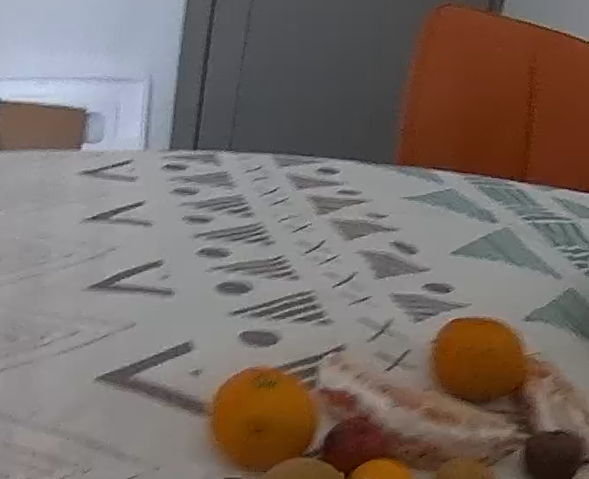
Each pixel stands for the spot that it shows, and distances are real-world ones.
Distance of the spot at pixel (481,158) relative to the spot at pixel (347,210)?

Best guess: 42.8 centimetres.

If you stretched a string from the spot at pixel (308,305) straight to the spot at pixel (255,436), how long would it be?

Approximately 11.8 centimetres.

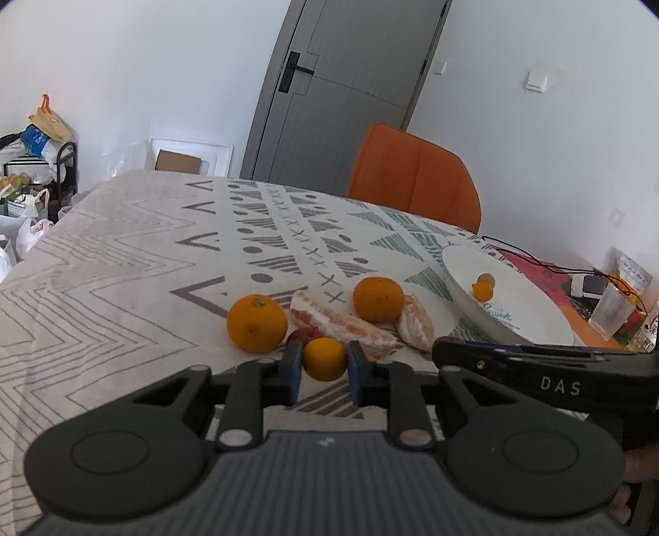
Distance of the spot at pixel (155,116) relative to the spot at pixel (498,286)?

Best guess: 162.4 centimetres.

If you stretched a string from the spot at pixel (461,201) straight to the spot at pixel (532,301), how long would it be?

Approximately 57.4 centimetres.

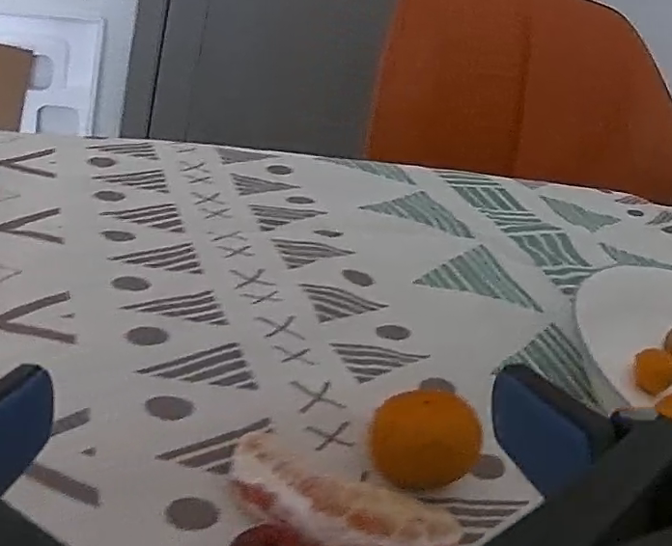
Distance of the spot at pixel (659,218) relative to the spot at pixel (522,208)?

Best guess: 15.8 centimetres.

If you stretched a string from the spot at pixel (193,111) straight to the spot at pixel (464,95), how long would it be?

Approximately 102.4 centimetres.

